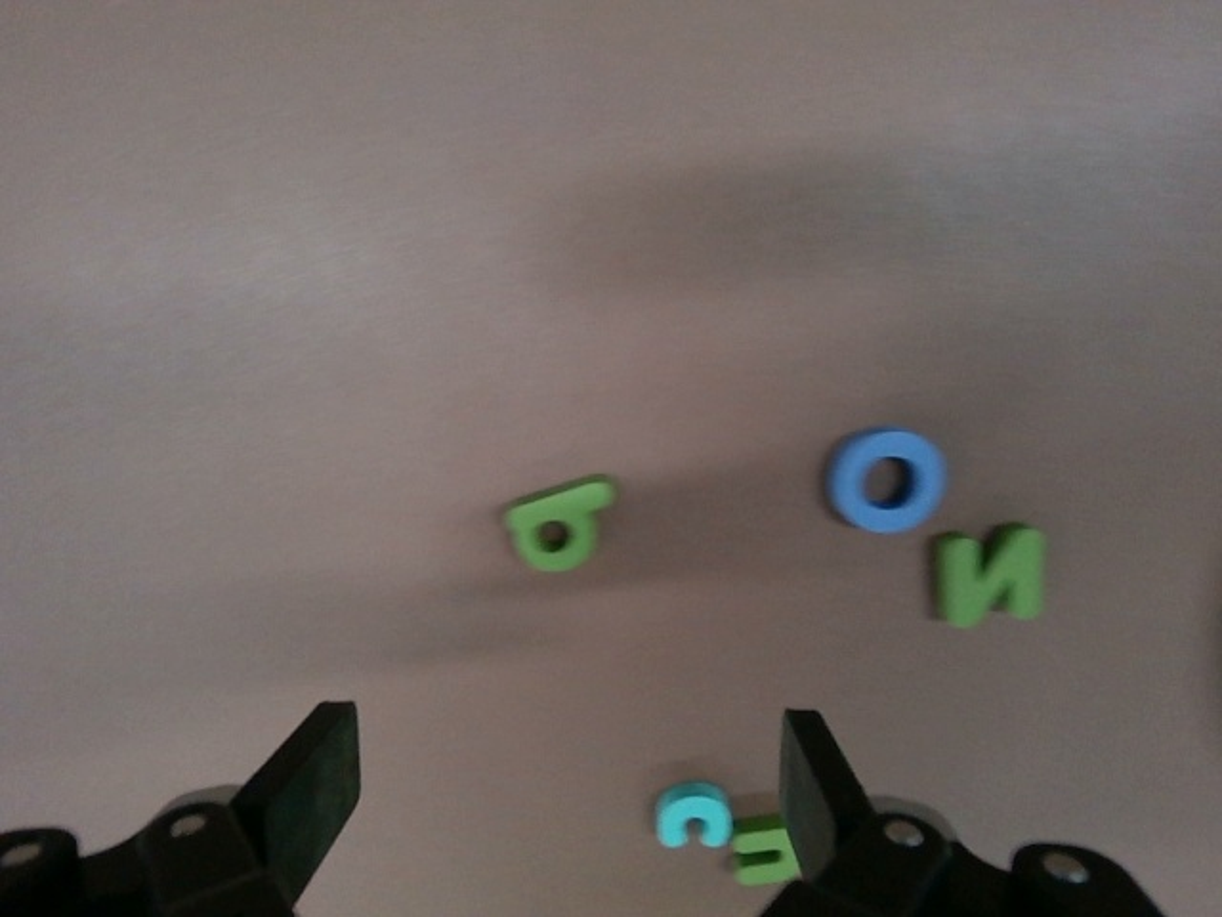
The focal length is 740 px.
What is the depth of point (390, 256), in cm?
21.1
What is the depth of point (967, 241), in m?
0.215
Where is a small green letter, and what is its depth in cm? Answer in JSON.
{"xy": [982, 581], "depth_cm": 23.6}
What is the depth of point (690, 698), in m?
0.252
